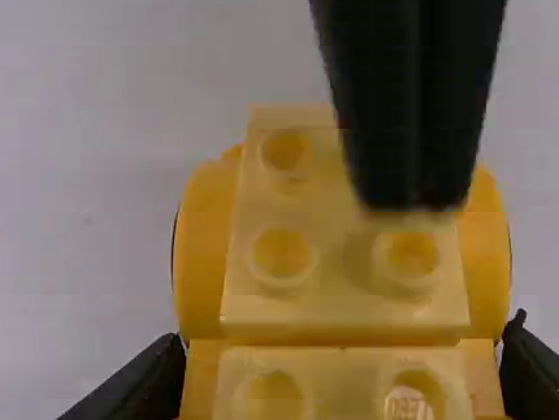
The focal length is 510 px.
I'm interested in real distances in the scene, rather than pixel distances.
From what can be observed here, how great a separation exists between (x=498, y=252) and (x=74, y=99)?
12.0 cm

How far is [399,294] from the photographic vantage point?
0.064 meters

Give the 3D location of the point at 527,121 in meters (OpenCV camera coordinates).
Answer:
(0.067, -0.024, 0.129)

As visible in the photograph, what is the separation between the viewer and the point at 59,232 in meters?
0.126

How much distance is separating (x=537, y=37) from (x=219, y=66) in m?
0.097

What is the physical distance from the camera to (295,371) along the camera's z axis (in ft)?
0.208

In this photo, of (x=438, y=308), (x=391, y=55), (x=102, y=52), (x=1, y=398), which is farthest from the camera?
(x=102, y=52)

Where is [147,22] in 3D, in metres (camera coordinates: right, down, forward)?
(-0.041, -0.058, 0.159)

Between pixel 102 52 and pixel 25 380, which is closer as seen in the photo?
pixel 25 380

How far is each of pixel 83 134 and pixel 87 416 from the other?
90mm

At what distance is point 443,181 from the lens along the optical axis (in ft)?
0.150

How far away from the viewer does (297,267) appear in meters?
0.069

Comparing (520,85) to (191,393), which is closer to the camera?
(191,393)

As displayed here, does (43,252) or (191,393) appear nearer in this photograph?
(191,393)

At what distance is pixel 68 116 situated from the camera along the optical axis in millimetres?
143

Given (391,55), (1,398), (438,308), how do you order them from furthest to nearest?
(1,398), (438,308), (391,55)

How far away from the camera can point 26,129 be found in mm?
142

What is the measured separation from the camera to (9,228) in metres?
0.128

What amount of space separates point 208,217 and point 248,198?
1.2 cm

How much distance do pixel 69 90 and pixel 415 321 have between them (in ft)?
0.403

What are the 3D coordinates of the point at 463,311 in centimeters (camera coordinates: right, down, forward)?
(2.4, 1.3, 6.5)

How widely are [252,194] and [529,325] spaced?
2.75 inches

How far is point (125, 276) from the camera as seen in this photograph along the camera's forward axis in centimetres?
11.9
